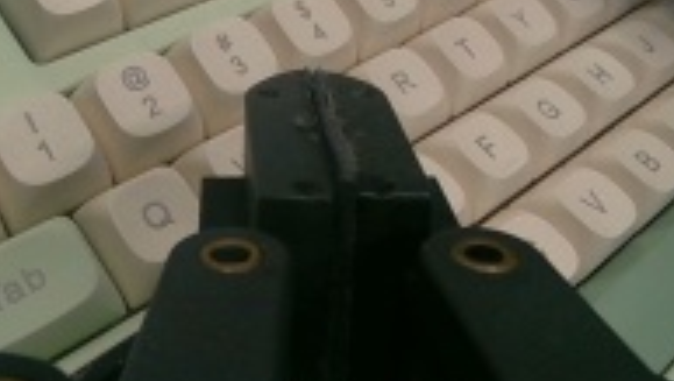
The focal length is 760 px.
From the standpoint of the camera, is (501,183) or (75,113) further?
(501,183)

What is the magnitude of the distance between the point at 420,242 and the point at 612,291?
7.3 centimetres

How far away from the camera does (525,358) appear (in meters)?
0.062

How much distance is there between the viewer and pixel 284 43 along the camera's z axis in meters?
0.139

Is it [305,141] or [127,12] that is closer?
[305,141]

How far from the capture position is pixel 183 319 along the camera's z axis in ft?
0.207

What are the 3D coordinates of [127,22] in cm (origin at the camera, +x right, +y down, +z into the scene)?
(-3.9, -3.1, 13.6)

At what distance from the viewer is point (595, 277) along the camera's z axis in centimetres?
14.3

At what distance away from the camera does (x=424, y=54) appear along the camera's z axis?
6.03 inches

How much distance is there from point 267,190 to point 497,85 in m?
0.093

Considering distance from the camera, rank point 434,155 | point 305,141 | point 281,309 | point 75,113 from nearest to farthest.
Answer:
point 281,309 → point 305,141 → point 75,113 → point 434,155

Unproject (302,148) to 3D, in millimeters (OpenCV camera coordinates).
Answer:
(-4, -5, 84)

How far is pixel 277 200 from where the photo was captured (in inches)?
3.04

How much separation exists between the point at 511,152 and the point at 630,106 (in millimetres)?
40

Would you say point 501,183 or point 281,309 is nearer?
point 281,309

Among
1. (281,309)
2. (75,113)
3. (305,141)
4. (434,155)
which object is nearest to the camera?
(281,309)

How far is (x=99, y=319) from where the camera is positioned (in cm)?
10.6

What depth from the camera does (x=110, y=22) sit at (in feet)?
0.429

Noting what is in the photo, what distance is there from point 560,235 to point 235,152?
5.8cm

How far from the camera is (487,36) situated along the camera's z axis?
0.160 m

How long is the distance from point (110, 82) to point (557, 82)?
9.3 cm

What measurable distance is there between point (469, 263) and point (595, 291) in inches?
2.91

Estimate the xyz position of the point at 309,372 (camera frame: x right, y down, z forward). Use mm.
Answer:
(-3, 19, 81)
